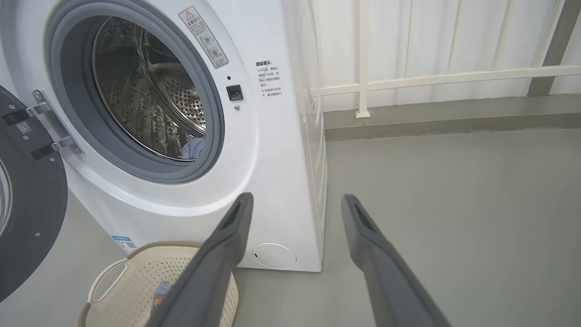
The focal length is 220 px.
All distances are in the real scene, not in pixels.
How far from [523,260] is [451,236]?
144 millimetres

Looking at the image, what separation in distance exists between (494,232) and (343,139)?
65.6cm

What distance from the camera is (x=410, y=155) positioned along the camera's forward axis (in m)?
0.893

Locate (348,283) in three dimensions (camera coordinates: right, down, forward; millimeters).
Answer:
(134, 280, 508)

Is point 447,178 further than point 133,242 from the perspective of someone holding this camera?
Yes

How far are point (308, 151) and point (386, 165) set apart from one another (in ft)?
1.956

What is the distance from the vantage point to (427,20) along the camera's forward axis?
2.985 feet

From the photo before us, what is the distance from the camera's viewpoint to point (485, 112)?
0.984 meters

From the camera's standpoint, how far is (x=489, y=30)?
0.878m

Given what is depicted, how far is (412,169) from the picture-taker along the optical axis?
2.681ft

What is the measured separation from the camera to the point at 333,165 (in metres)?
0.925

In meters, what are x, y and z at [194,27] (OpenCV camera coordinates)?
(-0.126, -0.176, 0.291)

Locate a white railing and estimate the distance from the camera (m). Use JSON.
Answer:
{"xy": [430, 79], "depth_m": 1.003}

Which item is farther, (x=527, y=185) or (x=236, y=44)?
(x=527, y=185)

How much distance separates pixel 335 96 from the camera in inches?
45.44

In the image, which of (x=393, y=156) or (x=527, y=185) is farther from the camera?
(x=393, y=156)

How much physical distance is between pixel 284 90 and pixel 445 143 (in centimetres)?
91.0

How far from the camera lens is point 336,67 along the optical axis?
1060mm
